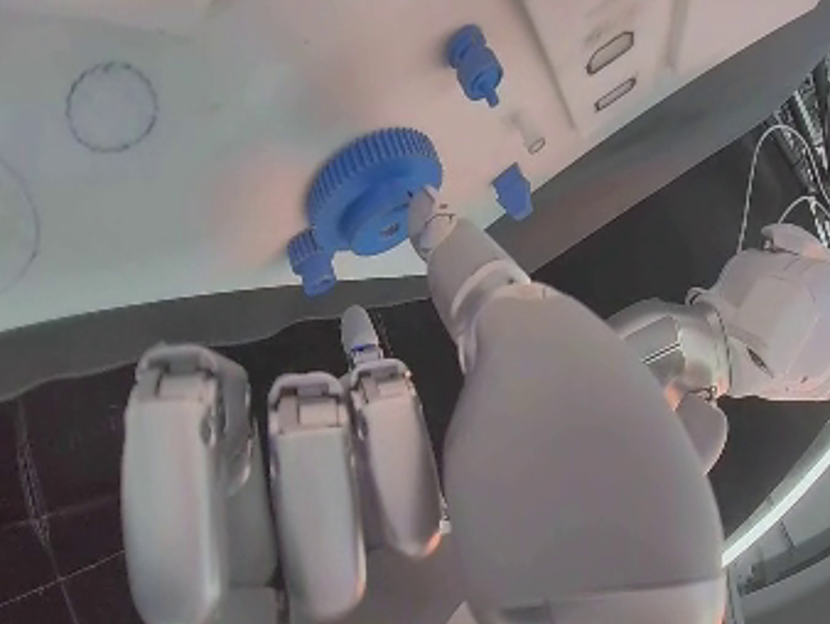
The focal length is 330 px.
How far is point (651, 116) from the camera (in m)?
0.215
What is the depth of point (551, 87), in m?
0.138
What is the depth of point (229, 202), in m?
0.100
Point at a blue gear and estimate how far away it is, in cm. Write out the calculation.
Location: (359, 202)
Edges: (314, 238), (434, 148)
Size in the image = √((434 − 314)² + (238 − 148)²) = 150 px
True size ≈ 5.8 cm
Distance from the camera = focal length × true size ÷ size in the image = 330 × 5.8 ÷ 150 = 12.8 cm
